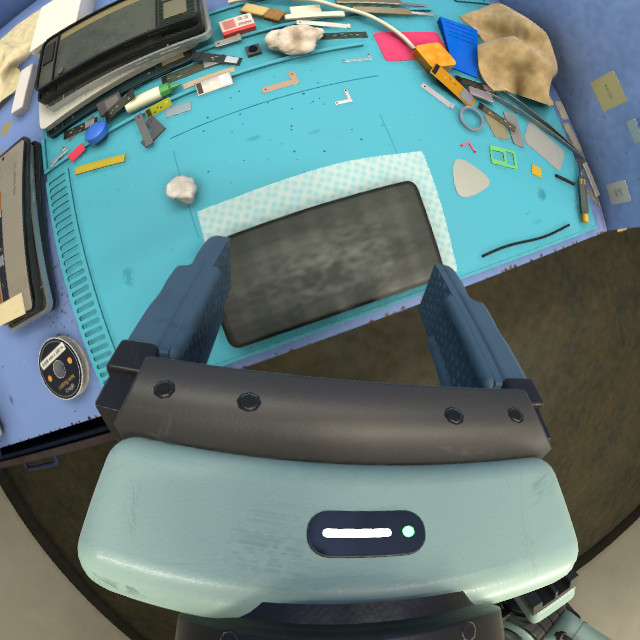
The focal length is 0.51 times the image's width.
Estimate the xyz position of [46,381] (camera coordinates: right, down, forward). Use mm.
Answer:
(-239, 54, 212)

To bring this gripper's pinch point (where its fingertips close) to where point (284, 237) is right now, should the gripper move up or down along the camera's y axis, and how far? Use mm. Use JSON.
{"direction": "up", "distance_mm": 34}

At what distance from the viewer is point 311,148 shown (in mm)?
216

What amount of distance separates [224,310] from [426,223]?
0.156 metres

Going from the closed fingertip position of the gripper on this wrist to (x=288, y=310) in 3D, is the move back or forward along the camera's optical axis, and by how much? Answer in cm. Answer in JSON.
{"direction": "forward", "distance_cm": 6.9}

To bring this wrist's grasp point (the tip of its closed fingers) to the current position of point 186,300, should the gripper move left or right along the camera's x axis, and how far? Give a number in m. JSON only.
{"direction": "left", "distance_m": 0.048}

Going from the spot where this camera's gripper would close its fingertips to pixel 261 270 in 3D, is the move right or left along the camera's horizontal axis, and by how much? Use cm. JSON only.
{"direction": "left", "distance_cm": 4.5}

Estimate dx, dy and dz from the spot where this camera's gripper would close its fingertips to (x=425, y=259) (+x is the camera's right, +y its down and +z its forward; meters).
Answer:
(0.070, -0.022, 0.071)

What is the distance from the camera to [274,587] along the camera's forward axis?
0.035 meters

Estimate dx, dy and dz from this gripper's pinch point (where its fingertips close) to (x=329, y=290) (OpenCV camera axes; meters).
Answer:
(0.001, 0.001, 0.069)

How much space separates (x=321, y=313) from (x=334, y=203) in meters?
0.076

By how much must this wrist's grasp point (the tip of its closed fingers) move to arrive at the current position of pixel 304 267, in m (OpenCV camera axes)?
(-0.016, -0.014, 0.066)

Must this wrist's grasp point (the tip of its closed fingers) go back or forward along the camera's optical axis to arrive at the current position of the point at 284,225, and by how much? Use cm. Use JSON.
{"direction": "forward", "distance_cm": 6.2}

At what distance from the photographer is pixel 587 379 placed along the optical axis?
3.722ft

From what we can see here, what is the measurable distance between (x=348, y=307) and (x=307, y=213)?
70 millimetres

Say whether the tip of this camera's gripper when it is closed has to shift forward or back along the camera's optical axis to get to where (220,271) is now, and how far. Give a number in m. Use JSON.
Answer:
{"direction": "back", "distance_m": 0.022}

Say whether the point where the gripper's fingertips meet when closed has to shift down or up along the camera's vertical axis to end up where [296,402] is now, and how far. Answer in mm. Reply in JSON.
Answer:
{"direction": "down", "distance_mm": 38}

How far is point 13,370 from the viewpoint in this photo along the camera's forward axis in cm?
22.0

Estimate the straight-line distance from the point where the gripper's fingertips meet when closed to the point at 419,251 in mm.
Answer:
100

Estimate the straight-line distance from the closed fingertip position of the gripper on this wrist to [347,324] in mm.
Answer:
88
